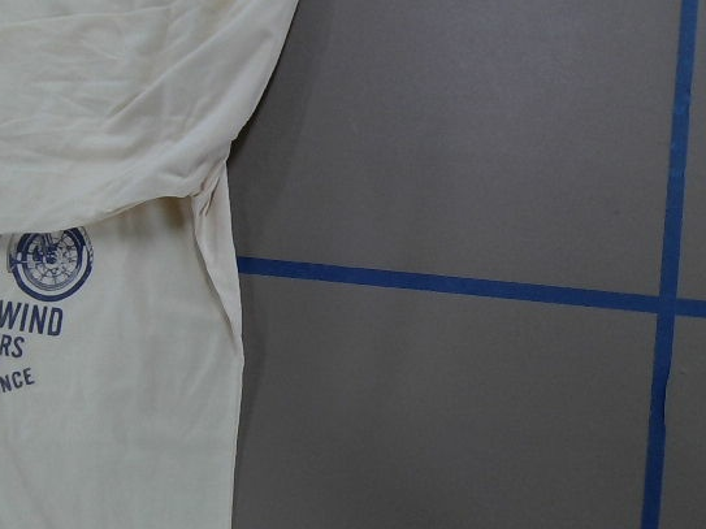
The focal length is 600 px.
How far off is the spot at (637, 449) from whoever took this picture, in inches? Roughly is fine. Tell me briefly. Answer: The estimated depth of the spot at (637, 449) from the camera is 13 inches.
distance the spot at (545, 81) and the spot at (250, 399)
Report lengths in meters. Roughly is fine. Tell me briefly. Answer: Going straight from the spot at (545, 81) to the spot at (250, 399) covers 0.26 meters.
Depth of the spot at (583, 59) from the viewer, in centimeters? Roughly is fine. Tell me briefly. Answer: Seen from the camera, the spot at (583, 59) lies at a depth of 36 centimeters.
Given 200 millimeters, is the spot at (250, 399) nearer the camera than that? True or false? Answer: False
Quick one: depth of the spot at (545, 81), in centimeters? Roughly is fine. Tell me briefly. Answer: The z-distance from the camera to the spot at (545, 81) is 36 centimeters.
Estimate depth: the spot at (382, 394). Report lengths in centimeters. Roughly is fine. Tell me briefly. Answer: Looking through the camera, the spot at (382, 394) is about 35 centimeters away.
